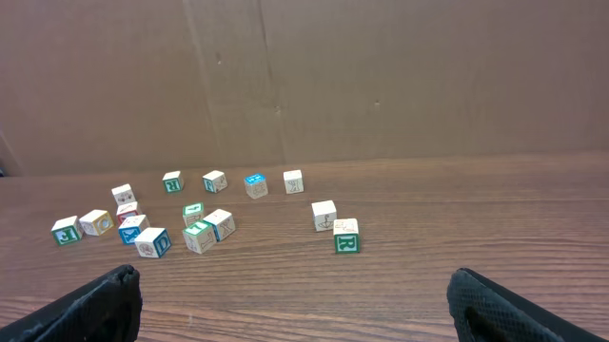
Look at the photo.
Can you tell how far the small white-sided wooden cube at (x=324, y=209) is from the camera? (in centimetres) 41.9
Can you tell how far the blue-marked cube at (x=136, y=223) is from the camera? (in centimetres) 45.3
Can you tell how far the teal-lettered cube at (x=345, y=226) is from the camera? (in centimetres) 37.8
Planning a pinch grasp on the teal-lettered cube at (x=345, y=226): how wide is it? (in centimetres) 2.9
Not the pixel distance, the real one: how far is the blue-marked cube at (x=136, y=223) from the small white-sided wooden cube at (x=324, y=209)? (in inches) 11.0
